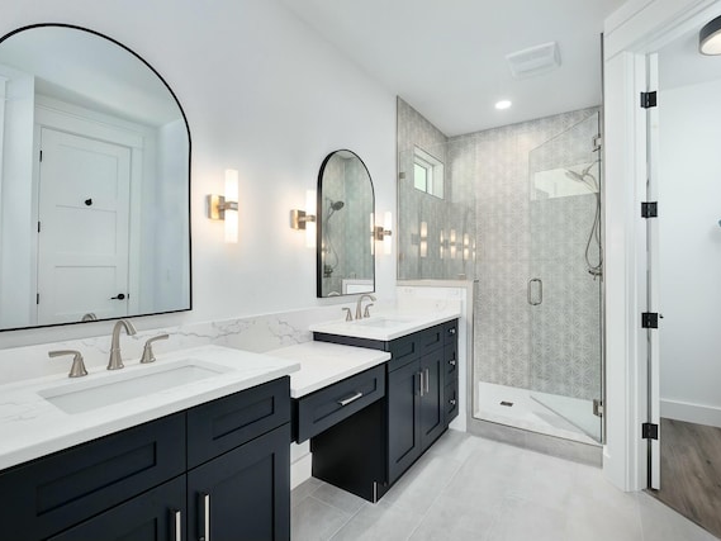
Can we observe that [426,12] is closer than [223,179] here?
No

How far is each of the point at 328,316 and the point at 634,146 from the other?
6.70ft

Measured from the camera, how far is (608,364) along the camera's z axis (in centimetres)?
223

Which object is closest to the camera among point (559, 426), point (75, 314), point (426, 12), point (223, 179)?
point (75, 314)

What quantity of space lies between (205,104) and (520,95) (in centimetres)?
267

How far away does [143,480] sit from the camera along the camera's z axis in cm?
99

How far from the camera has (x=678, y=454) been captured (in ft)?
8.02

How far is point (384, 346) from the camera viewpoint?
2.04 metres

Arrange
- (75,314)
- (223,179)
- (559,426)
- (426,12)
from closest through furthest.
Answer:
(75,314), (223,179), (426,12), (559,426)

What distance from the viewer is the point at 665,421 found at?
296 centimetres

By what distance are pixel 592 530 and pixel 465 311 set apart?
1.51 meters

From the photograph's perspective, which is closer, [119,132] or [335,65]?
[119,132]

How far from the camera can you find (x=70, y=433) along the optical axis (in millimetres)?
845

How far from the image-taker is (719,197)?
2.81m

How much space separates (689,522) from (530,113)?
327cm

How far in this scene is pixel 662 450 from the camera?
252cm

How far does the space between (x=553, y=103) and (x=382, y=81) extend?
5.26 feet

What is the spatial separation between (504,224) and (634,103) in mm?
1775

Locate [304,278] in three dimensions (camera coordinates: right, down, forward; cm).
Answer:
(-34, 5, 232)

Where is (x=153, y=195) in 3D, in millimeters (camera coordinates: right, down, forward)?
(-849, -308, 1585)

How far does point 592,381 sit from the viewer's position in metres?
2.62

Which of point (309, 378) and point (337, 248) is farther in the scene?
point (337, 248)

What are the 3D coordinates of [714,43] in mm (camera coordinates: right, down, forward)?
(2139, -1371, 2241)
